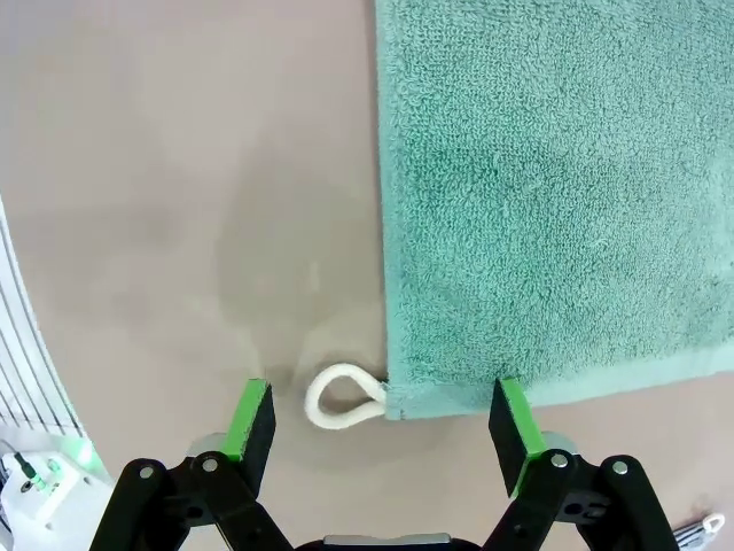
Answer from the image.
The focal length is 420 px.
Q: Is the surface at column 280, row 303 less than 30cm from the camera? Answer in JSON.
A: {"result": true}
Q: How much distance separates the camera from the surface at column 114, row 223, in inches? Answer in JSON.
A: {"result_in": 5.1}
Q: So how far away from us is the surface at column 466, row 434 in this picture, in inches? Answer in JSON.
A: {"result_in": 6.5}
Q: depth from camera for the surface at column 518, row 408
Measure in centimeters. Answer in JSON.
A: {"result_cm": 11.5}
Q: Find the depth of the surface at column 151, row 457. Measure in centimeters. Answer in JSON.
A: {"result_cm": 17.2}
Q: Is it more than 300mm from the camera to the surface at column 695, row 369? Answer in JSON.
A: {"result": false}
